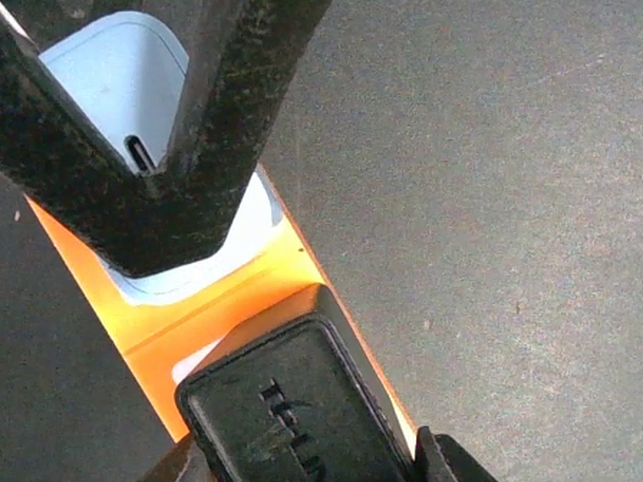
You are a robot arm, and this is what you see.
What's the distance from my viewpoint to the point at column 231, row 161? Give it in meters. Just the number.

0.072

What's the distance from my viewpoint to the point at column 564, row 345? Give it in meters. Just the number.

0.158

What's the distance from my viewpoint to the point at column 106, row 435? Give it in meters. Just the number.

0.160

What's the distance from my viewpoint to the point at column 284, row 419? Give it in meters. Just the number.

0.080

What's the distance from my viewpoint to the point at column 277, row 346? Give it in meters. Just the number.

0.080

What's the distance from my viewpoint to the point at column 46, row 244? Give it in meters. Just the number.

0.158

